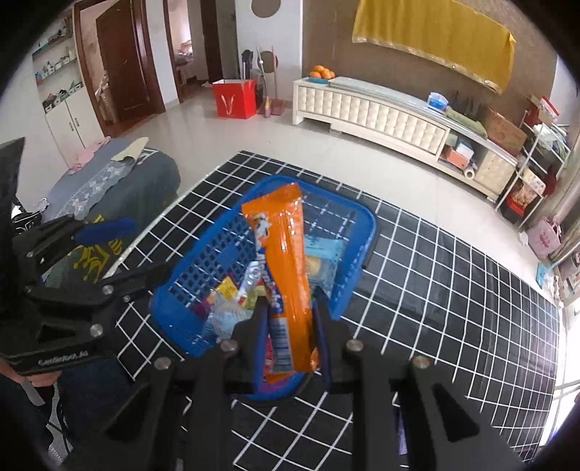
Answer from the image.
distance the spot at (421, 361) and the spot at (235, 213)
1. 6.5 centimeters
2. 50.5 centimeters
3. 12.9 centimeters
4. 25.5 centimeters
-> 4
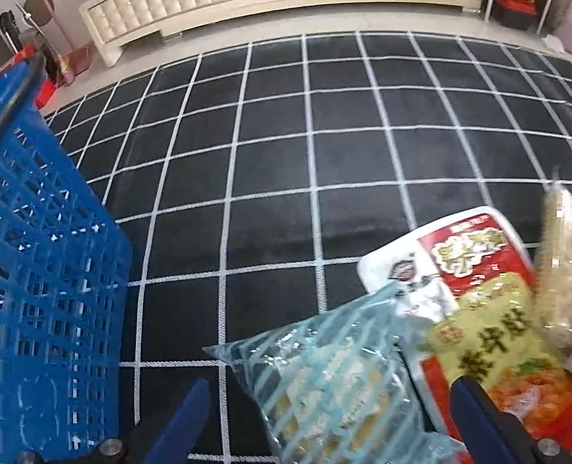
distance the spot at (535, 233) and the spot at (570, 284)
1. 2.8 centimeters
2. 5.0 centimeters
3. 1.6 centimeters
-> 2
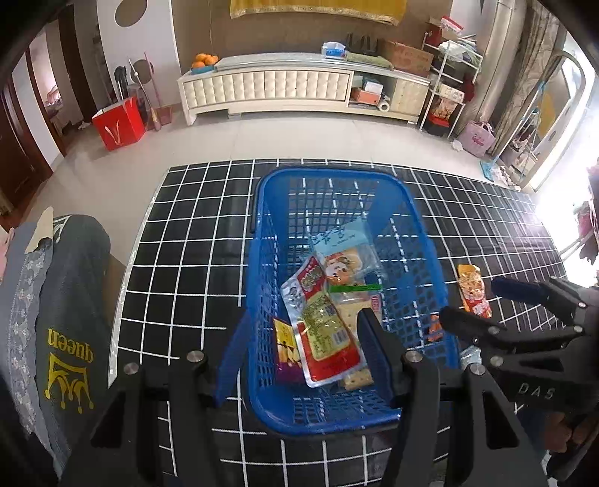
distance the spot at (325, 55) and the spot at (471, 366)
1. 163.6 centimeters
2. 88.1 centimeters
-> 1
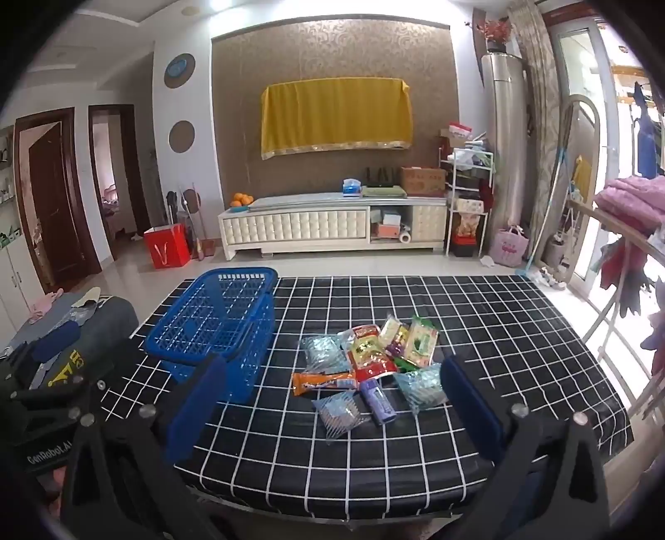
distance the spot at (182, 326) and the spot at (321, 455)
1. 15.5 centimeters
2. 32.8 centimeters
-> 2
